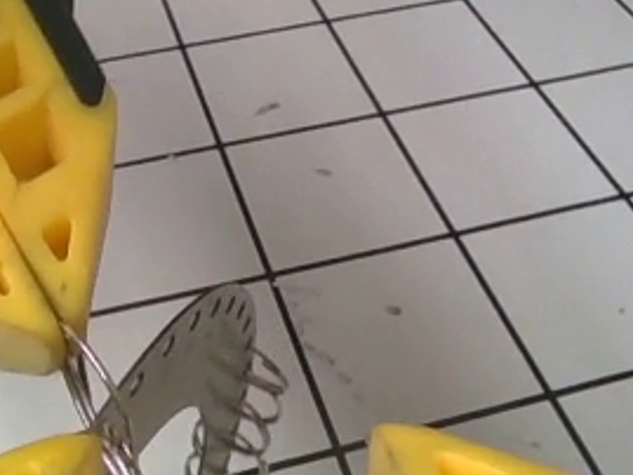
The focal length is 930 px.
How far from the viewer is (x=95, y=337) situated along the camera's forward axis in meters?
0.442

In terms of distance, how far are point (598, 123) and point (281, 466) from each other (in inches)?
11.42

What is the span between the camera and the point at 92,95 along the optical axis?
14.0cm

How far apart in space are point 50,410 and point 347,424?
132 millimetres

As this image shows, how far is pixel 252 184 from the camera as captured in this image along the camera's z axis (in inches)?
20.29

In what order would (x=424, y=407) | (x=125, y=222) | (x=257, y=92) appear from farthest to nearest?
1. (x=257, y=92)
2. (x=125, y=222)
3. (x=424, y=407)

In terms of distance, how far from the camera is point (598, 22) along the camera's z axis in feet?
2.077

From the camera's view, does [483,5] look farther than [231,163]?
Yes

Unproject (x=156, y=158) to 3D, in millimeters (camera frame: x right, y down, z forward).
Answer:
(-92, -45, 525)

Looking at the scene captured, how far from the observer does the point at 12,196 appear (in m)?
0.131

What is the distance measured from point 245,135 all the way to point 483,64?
164mm

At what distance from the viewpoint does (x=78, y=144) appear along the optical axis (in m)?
0.137

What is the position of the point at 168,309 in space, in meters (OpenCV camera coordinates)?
(-0.073, 0.034, 0.454)

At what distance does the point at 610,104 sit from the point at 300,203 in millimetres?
206

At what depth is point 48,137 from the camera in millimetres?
140

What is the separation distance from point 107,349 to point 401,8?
0.329m

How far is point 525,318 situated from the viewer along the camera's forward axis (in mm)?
464

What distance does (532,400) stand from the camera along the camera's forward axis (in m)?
0.434

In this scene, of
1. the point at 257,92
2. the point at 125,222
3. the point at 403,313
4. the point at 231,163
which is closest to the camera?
the point at 403,313

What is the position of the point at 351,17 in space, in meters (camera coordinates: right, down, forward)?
(0.024, -0.149, 0.625)

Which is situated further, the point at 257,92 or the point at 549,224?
the point at 257,92

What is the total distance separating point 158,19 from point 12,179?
0.507 meters

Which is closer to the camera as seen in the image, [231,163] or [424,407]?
[424,407]
